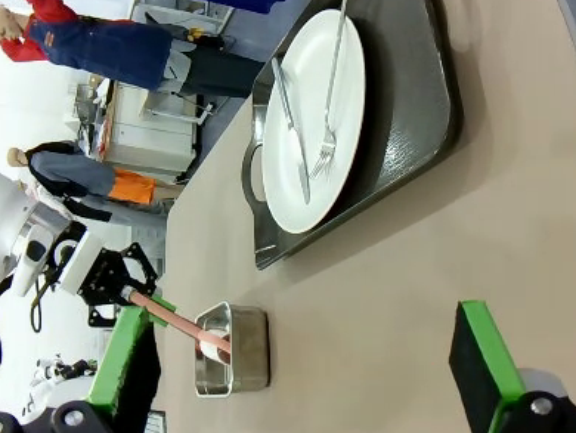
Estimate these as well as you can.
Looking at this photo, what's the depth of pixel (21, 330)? That's 509.9cm.
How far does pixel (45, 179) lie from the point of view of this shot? About 388.7cm from the camera.
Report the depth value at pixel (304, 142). I'd estimate 62.3cm.
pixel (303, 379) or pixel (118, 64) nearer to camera Pixel (303, 379) is closer to the camera.
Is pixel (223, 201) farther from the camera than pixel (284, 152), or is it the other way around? My answer is pixel (223, 201).
